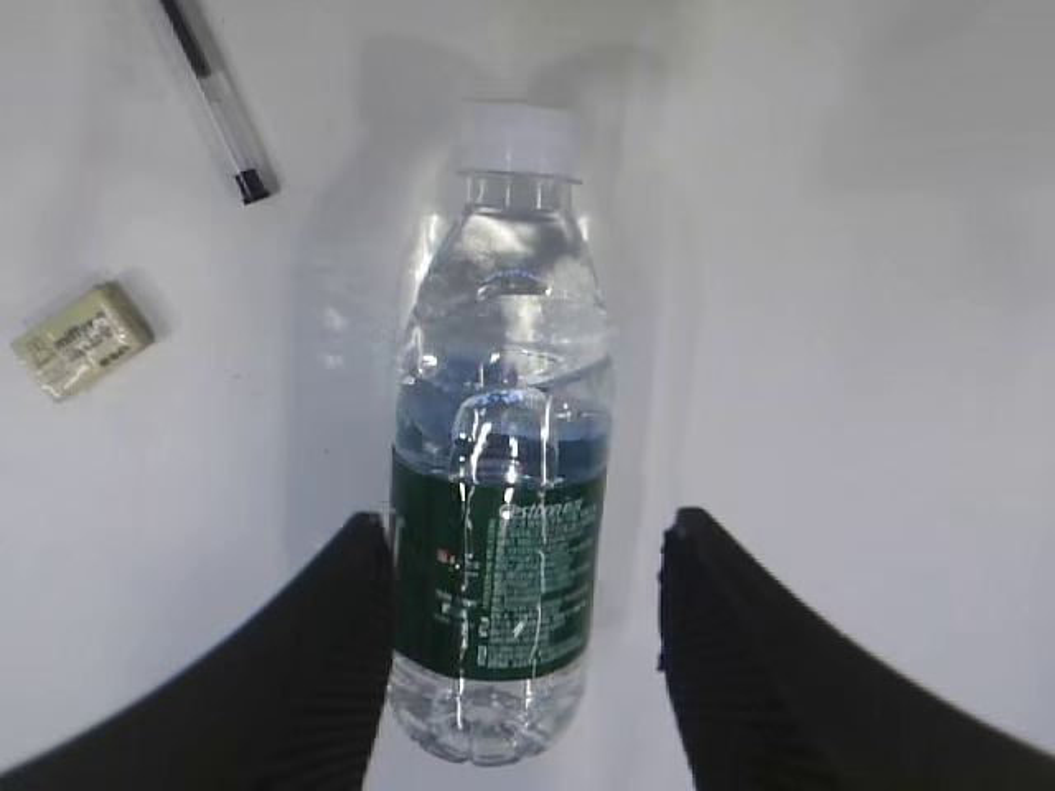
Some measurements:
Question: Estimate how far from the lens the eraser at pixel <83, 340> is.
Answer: About 0.237 meters

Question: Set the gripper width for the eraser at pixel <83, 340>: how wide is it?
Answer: About 0.022 meters

